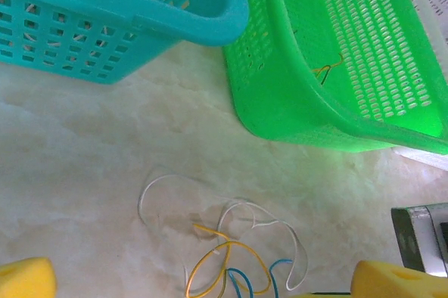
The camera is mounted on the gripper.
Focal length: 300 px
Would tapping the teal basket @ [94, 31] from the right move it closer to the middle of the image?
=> no
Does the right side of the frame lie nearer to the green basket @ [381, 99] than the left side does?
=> yes
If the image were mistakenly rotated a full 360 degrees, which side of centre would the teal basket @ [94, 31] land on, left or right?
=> left
